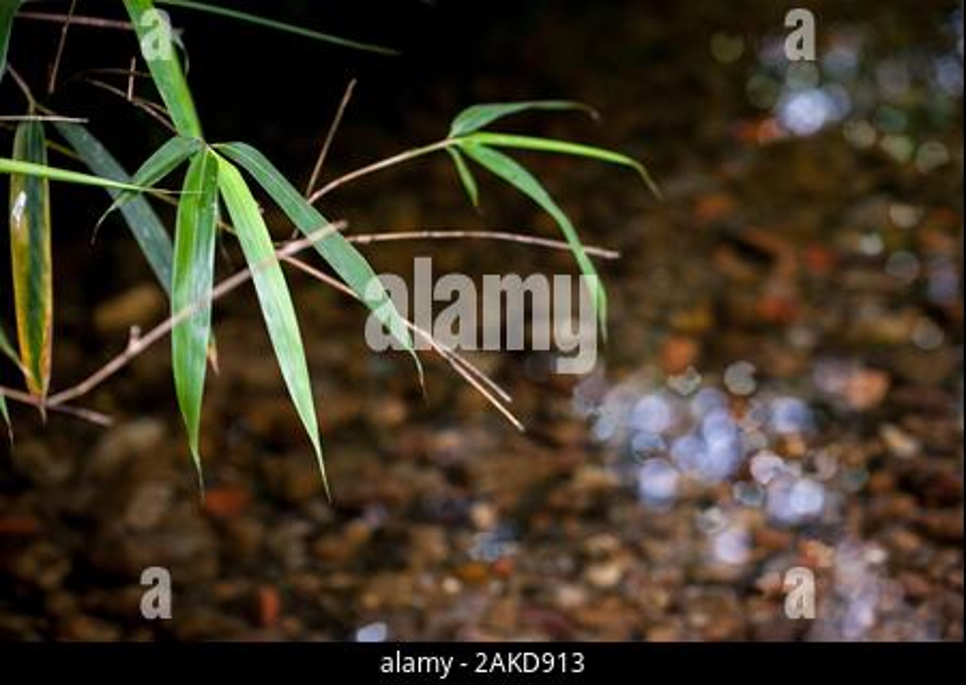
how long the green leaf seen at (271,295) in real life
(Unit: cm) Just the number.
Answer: 12.5
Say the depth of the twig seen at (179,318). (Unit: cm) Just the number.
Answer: 61.2
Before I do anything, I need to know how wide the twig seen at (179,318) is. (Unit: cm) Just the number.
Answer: 0.3
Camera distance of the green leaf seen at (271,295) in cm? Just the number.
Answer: 62.6
